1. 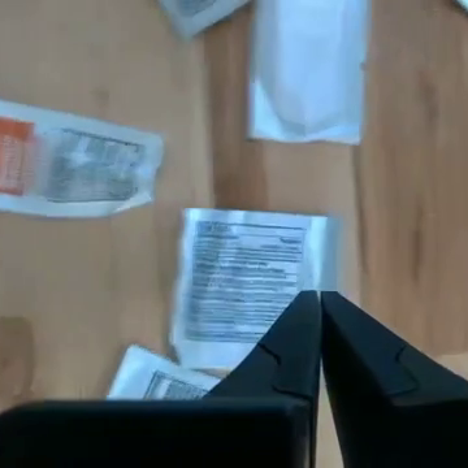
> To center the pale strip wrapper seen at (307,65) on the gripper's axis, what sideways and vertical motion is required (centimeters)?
0.3 left, then 5.9 up
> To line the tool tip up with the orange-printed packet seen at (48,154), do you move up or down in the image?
up
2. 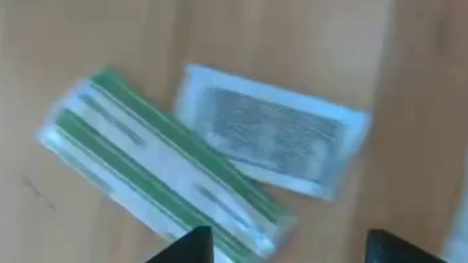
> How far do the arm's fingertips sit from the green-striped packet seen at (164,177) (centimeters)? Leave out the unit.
6.0
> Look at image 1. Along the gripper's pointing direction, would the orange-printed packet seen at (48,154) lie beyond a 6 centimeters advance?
No.
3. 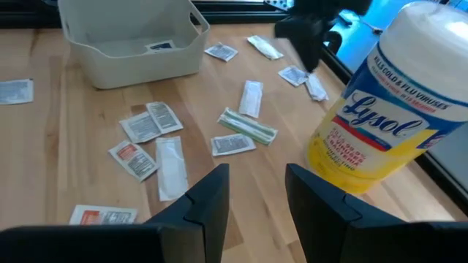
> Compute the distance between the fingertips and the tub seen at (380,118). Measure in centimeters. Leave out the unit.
16.8
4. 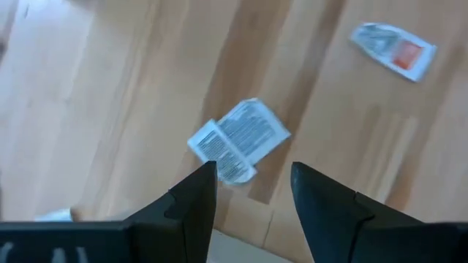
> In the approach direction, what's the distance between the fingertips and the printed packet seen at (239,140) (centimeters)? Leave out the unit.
10.1
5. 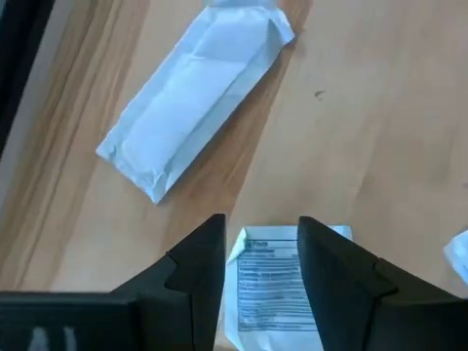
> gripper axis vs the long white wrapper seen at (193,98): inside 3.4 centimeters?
No.
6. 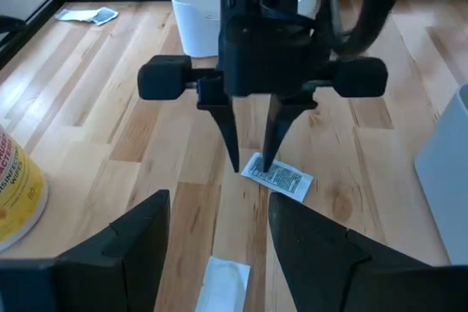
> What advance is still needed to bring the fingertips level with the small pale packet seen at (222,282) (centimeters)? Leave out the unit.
7.7
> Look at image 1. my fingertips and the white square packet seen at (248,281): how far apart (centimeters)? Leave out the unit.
3.0
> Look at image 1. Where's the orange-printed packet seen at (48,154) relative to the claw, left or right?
left
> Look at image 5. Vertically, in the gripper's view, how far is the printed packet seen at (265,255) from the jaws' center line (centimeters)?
1.5 down
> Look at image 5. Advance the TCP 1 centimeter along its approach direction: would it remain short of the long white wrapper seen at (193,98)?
Yes.
